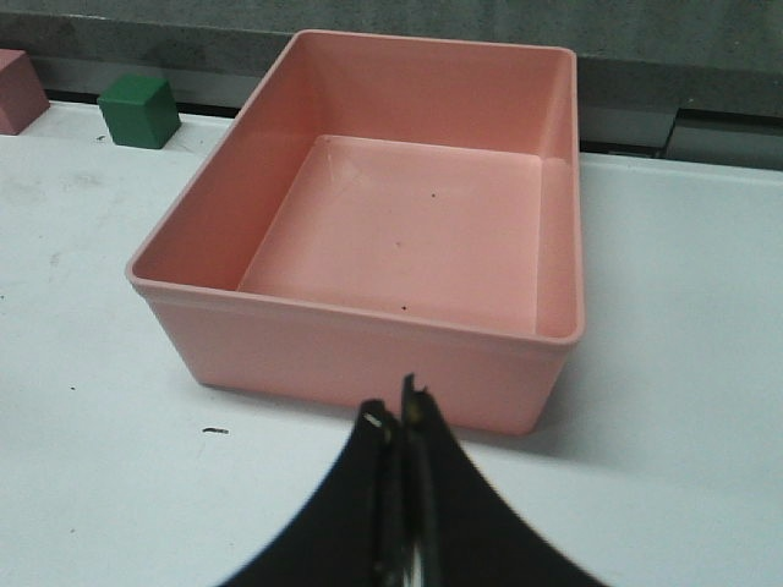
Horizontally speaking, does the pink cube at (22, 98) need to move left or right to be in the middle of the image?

right

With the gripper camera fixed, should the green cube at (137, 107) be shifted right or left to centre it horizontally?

right

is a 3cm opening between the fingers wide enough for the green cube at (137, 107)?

no

